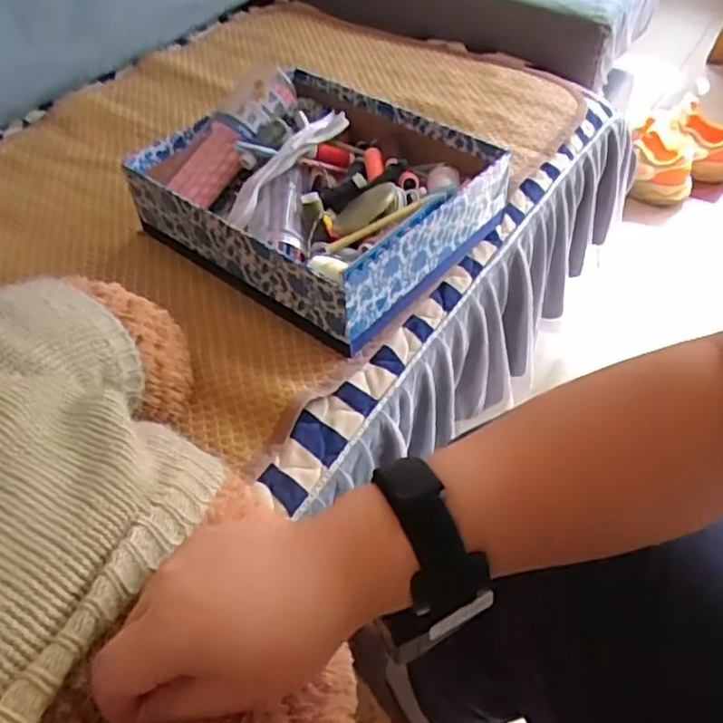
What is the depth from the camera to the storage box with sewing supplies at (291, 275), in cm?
66.4
